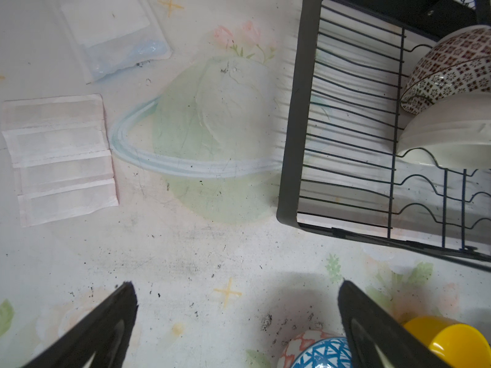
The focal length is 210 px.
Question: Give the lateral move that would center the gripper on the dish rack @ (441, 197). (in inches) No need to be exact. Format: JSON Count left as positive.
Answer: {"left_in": -12}

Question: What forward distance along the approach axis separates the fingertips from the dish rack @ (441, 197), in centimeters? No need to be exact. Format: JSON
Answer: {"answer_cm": 20}

